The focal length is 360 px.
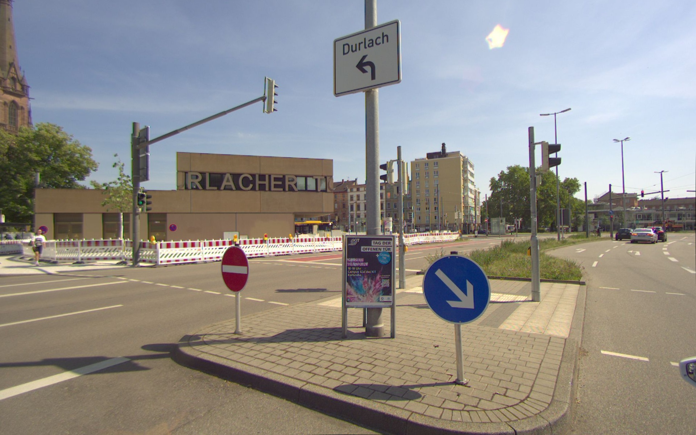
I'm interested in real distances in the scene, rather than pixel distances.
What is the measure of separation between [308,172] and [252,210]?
19.2ft

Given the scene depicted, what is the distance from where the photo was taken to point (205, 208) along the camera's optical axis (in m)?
28.9

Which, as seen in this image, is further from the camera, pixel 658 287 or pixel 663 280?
pixel 663 280

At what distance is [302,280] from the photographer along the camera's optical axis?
9.94 meters

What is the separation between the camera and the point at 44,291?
26.4 feet

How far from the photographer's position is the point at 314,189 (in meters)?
31.8

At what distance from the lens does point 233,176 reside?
97.9ft

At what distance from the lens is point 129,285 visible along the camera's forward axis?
28.8 feet

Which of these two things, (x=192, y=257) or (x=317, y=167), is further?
(x=317, y=167)

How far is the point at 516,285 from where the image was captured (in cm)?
886

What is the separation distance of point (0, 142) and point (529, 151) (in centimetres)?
8506

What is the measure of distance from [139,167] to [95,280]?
8505mm

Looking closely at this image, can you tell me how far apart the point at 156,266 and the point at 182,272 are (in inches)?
99.7

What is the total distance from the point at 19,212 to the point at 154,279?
68976mm

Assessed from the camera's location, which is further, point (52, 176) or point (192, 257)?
point (52, 176)

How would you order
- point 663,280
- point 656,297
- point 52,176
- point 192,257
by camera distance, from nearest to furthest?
point 656,297
point 663,280
point 192,257
point 52,176

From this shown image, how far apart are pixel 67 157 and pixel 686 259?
84.7m

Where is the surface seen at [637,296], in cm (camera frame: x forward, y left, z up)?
(764, -615, -158)

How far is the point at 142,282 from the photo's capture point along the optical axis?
9.36 metres

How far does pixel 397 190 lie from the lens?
9051 millimetres

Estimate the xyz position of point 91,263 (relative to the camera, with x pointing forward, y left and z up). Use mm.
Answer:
(15183, 11005, -1762)

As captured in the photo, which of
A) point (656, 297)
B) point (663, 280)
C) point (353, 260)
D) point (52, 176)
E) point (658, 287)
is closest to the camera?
point (353, 260)

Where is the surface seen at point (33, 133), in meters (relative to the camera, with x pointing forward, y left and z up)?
(60.95, 54.11, 14.14)
